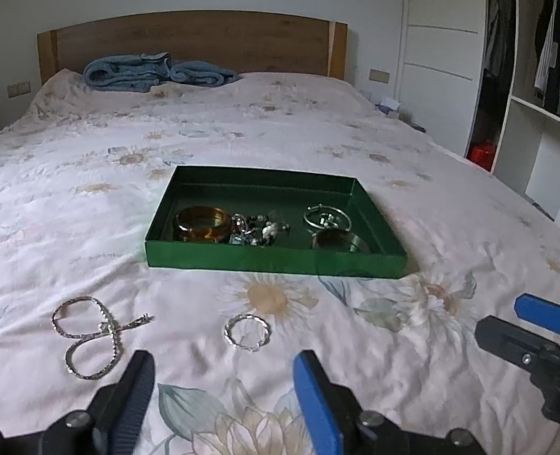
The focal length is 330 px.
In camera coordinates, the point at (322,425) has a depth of 80 millimetres.
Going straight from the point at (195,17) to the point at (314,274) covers 1789 millimetres.
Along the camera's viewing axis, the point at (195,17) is 1528 millimetres out.
